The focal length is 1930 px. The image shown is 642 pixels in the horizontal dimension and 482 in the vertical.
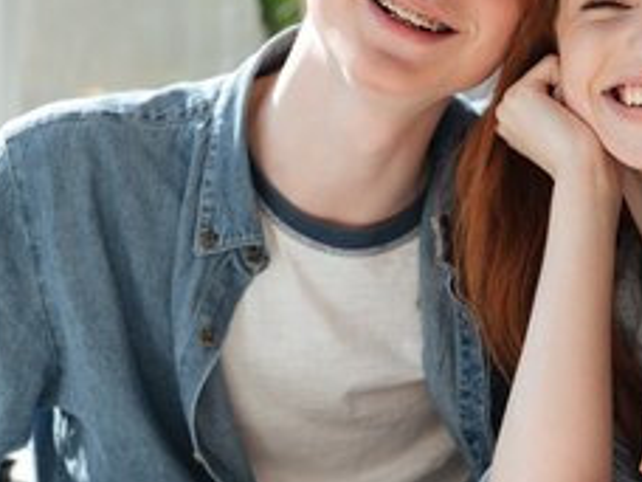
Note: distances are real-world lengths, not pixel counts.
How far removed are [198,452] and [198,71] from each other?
1494 millimetres

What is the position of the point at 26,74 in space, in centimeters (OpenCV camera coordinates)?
(-38, -22, 250)

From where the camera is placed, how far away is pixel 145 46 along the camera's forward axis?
284 centimetres

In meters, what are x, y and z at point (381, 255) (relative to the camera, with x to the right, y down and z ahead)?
(0.05, 0.01, 1.68)

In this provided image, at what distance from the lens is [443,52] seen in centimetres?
161

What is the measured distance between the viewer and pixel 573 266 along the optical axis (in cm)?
154

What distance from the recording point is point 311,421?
65.7 inches

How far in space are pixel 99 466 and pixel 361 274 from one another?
0.91 feet

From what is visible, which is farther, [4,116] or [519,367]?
[4,116]

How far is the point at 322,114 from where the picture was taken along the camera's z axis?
168cm

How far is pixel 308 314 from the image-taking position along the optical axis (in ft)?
5.44

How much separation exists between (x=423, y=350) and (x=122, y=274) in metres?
0.26

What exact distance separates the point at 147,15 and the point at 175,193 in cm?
121

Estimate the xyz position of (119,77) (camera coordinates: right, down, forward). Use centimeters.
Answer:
(-29, -23, 276)

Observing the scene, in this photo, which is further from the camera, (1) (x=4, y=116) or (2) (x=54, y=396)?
(1) (x=4, y=116)

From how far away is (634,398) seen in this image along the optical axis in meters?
1.61

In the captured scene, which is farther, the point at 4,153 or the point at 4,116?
the point at 4,116

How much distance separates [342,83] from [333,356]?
0.77ft

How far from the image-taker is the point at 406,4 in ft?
5.25

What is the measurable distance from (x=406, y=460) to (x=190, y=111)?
14.3 inches

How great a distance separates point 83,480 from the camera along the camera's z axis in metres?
1.65
